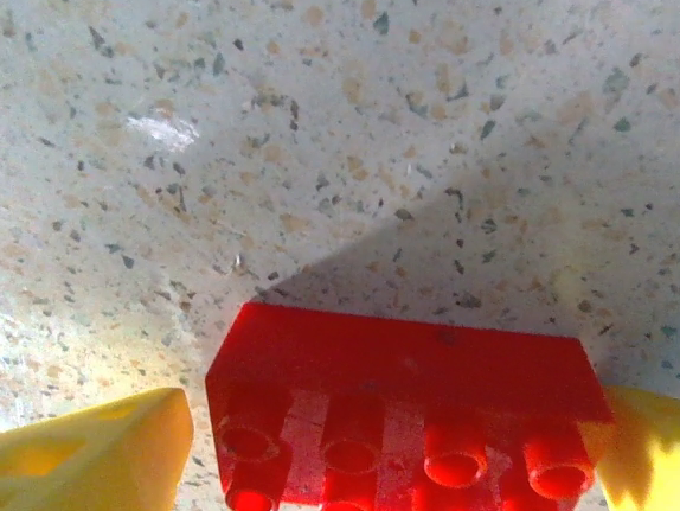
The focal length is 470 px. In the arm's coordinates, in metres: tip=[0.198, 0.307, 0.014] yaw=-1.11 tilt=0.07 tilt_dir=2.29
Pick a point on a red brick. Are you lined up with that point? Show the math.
Red brick: pixel (403, 406)
Where the gripper would land: (387, 410)
Offset right in the image ≈ 0.004 m
Offset up in the image ≈ 0.018 m
Image right, in the arm's axes = (cos(yaw), sin(yaw)) = (cos(-1.11), sin(-1.11)) = (0.445, -0.896)
Image up, in the arm's axes = (-sin(yaw), cos(yaw)) = (0.896, 0.445)
Move = offset right × image right + offset up × image up = 0.004 × (0.445, -0.896) + 0.018 × (0.896, 0.445) = (0.018, 0.004) m
Goal = tip + move = (0.198, 0.307) + (0.018, 0.004) = (0.216, 0.311) m
Length of the move = √(0.018² + 0.004²) = 0.018 m
Lined up (within 0.02 m)? 0.018 < 0.02, so yes
